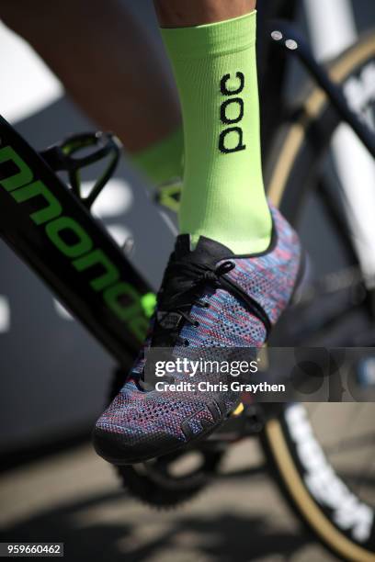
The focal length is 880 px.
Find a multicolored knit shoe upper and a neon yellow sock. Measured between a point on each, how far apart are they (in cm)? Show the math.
Multicolored knit shoe upper: pixel (193, 328), depth ≈ 72.3 cm
Neon yellow sock: pixel (221, 133), depth ≈ 72.6 cm
Difference across the image ≈ 16.2 cm
Depth difference = 72.6 − 72.3 = 0.3 cm
Distance = √(difference across the image² + depth difference²) = √(16.2² + 0.3²) = 16.2 cm
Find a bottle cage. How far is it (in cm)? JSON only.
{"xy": [77, 162], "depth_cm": 81.9}
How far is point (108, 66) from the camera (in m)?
0.891
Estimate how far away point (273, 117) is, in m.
0.975
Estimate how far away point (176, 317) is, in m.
0.729
